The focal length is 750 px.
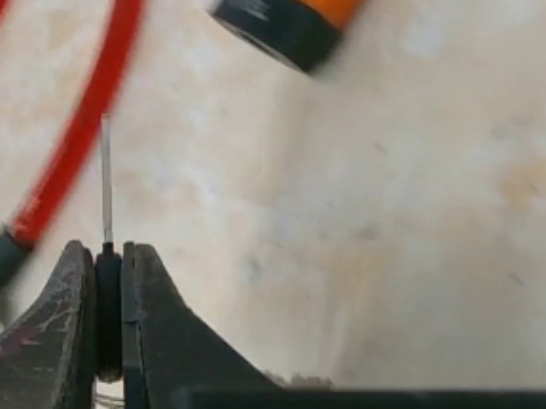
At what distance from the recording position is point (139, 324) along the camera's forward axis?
3.87 inches

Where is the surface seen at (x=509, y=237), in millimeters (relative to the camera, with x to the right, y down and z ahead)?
(53, 7, 181)

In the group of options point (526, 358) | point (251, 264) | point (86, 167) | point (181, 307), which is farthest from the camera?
point (86, 167)

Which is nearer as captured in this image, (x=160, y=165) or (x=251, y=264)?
(x=251, y=264)

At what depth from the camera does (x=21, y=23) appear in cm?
40.3

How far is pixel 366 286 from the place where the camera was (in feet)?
0.66

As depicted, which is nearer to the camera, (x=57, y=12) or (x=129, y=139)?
(x=129, y=139)

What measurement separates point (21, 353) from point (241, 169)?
16.3 cm

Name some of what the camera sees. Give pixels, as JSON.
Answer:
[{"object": "key", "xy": [107, 180]}]

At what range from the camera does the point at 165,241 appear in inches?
10.30

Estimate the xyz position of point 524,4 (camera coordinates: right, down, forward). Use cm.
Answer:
(6.2, -5.1, 19.6)

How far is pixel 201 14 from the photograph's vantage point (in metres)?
0.29

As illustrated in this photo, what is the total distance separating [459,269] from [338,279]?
0.113 feet

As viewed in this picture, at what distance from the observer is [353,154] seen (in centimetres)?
21.8

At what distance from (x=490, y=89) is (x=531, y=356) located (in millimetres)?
66

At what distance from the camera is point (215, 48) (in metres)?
0.28

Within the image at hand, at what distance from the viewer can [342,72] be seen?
0.23 metres

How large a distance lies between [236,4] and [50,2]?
194 millimetres
